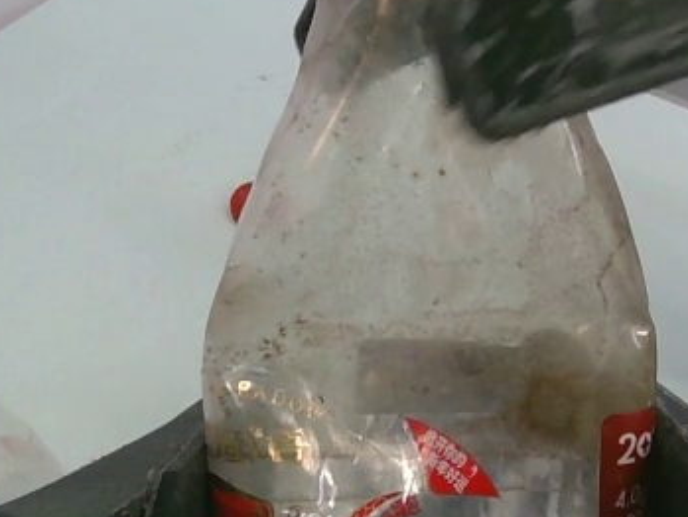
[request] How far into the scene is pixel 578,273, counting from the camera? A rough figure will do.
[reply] Roughly 10 centimeters.
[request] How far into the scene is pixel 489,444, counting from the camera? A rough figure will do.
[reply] Roughly 10 centimeters.
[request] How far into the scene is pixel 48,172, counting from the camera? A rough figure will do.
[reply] Roughly 63 centimeters.
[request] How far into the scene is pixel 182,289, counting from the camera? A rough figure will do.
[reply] Roughly 56 centimeters.
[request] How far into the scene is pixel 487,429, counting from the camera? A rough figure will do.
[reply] Roughly 10 centimeters.
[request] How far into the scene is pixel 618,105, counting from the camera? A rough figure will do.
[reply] Roughly 67 centimeters.
